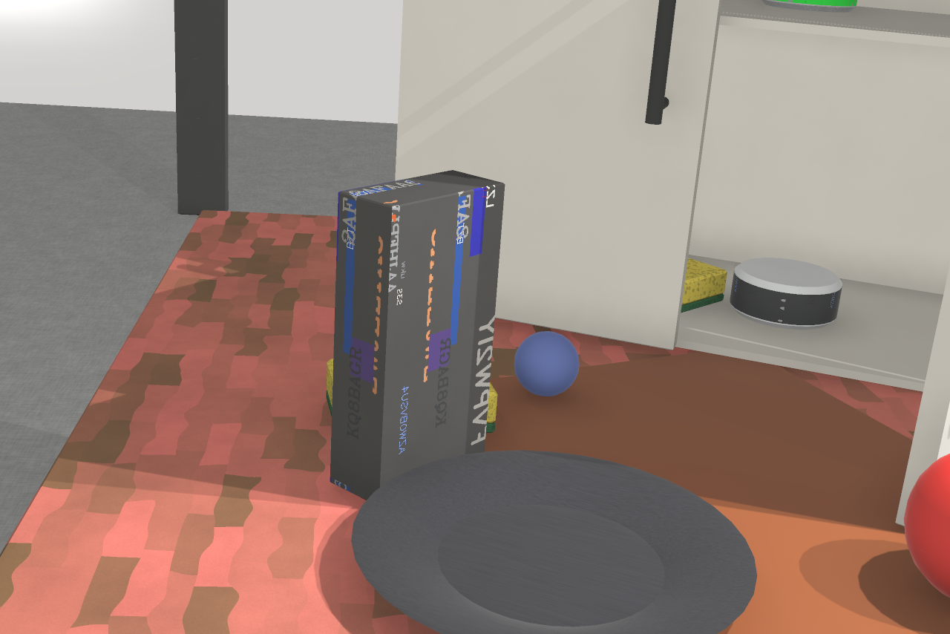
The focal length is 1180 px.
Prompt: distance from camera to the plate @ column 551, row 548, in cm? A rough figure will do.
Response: 59

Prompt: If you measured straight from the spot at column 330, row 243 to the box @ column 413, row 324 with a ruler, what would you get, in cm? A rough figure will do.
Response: 50

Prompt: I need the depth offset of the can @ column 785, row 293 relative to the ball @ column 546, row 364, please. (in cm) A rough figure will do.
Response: 15

